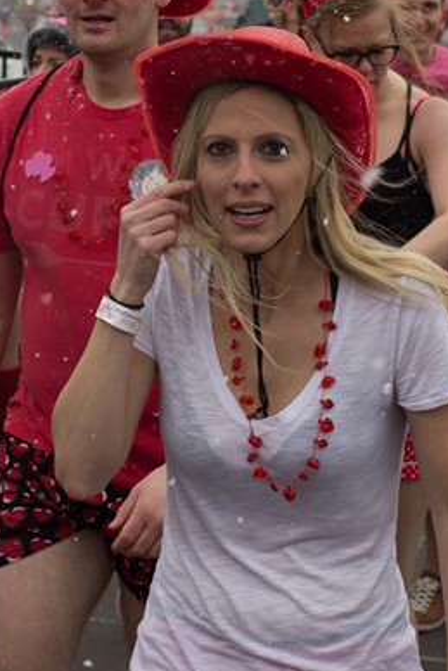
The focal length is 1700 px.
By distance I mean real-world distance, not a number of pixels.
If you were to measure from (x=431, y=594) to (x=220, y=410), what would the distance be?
125 inches

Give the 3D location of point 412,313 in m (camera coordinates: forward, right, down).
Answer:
(2.78, 0.31, -0.04)

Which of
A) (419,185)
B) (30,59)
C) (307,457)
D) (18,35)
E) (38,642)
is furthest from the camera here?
(18,35)

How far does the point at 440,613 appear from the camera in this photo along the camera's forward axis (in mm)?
5768

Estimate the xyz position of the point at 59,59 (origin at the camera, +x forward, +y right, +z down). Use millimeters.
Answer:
(8345, -816, -1368)

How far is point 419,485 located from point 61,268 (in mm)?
1290

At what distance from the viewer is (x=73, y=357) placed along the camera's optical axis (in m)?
3.53

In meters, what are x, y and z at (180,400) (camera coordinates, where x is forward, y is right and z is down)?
(2.83, -0.07, 0.11)

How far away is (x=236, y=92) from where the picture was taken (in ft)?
9.26

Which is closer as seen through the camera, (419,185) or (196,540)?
(196,540)

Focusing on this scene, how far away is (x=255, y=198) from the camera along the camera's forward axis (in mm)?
2775

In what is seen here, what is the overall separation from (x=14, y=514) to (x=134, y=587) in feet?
0.98

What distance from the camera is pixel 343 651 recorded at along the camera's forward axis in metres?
2.74

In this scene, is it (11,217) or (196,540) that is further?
(11,217)

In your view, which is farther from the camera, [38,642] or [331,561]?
[38,642]

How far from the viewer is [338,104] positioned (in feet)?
9.26

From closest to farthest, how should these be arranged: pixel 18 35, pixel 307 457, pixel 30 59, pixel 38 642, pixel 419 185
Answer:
pixel 307 457 < pixel 38 642 < pixel 419 185 < pixel 30 59 < pixel 18 35

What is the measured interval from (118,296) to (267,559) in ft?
1.63

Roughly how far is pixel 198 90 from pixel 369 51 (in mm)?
1755

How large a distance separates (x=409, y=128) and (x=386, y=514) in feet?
6.56

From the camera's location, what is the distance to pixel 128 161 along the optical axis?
3.56 meters

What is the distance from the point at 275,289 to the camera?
9.43 feet

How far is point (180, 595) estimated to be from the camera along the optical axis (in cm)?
281
